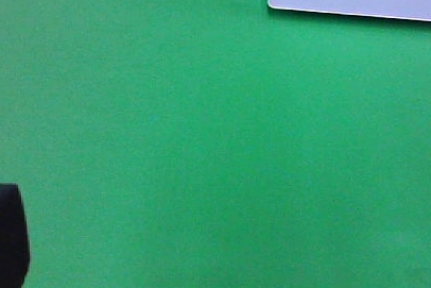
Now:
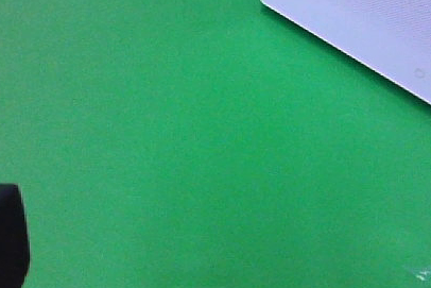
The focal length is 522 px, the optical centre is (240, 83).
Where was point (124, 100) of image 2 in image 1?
[124, 100]
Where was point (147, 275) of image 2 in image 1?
[146, 277]
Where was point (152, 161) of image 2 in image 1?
[152, 161]
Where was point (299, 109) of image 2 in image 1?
[300, 110]
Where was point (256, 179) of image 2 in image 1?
[256, 179]
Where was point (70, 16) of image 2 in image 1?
[70, 16]
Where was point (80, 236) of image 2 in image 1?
[79, 237]
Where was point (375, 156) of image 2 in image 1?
[376, 157]
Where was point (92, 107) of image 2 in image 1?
[92, 108]
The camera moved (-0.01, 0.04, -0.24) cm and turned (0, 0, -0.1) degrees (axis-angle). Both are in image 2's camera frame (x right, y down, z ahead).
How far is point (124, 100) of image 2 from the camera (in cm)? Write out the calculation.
In image 1: (124, 100)
Lens distortion: small
Corrected for the turn = (124, 100) rotated by (0, 0, 0.1) degrees = (124, 100)
Disparity in x = 124 - 124 = 0 px, too small to triangulate
Depth ~ 46.4 cm
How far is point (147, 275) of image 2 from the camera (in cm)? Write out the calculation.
In image 1: (146, 277)
Lens distortion: small
Corrected for the turn = (146, 277) rotated by (0, 0, 0.1) degrees = (146, 277)
Disparity in y = 277 - 275 = 2 px, too small to triangulate
Depth ~ 36.2 cm
